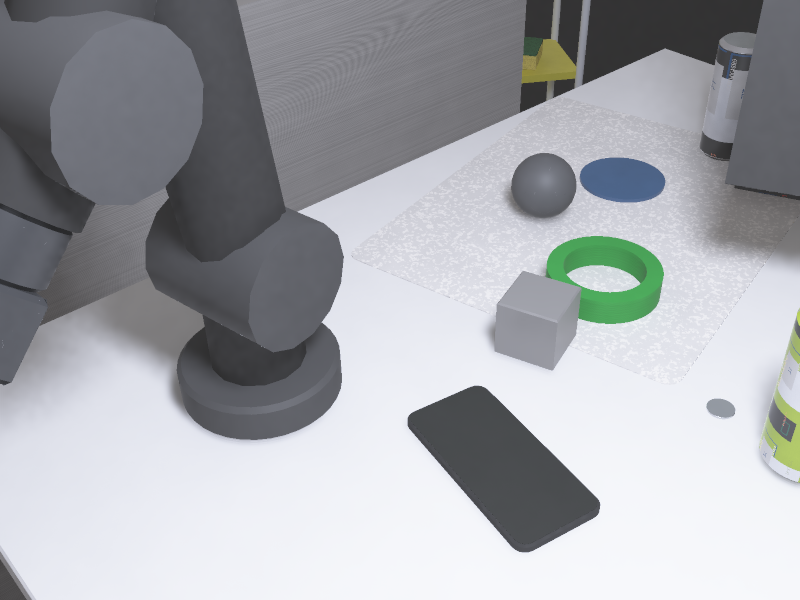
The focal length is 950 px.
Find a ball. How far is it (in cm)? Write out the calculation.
Pixel: (543, 185)
Opposite edges: (511, 185), (576, 185)
Apparent size = 576 - 511 = 65 px
True size ≈ 6.5 cm
Depth = focal length × true size / apparent size = 950 × 6.5 / 65 = 95.0 cm
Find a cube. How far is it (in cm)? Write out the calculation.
Pixel: (537, 319)
Opposite edges: (524, 360), (548, 278)
Apparent size = √((548 - 524)² + (360 - 278)²) = 85 px
True size ≈ 7.2 cm
Depth = focal length × true size / apparent size = 950 × 7.2 / 85 = 80.5 cm
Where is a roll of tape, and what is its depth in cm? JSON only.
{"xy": [615, 258], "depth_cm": 91.6}
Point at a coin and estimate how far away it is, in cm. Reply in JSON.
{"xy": [720, 408], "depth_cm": 76.4}
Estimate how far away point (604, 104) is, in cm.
120.8
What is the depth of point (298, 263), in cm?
68.5
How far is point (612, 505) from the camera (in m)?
0.689
